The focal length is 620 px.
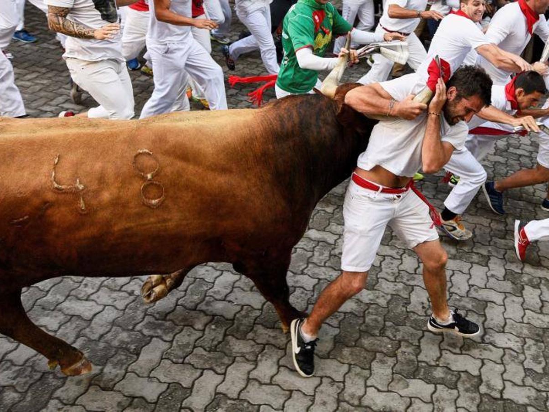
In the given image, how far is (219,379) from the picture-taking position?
4.00 m

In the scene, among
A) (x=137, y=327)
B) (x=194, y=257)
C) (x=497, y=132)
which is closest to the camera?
(x=194, y=257)

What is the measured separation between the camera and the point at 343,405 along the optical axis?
387cm

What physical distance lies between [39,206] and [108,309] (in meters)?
1.75

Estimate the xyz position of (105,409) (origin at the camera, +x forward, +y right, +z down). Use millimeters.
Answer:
(3786, -1036, 1246)

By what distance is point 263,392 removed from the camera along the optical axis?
3931mm

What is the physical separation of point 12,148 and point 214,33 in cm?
678

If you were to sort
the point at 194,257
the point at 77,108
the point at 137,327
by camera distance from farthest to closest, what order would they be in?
the point at 77,108
the point at 137,327
the point at 194,257

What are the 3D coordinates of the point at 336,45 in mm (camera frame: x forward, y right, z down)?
(9251, 924, -2392)

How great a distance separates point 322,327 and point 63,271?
6.38ft

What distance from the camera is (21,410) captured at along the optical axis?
3.75 metres

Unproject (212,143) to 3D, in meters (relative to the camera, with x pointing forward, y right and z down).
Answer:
(3.24, -0.32, -0.33)

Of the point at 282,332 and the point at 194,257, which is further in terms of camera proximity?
the point at 282,332

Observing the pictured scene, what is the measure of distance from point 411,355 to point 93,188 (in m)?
2.47

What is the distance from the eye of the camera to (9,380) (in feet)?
12.9

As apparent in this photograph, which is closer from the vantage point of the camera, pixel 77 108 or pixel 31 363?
pixel 31 363

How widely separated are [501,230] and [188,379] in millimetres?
3281

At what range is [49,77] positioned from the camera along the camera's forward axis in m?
8.11

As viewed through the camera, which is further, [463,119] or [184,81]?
[184,81]

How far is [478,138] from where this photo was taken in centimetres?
581

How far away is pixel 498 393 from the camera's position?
4.00 m

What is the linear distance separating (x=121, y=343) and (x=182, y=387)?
24.1 inches

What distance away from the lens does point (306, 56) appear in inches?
204
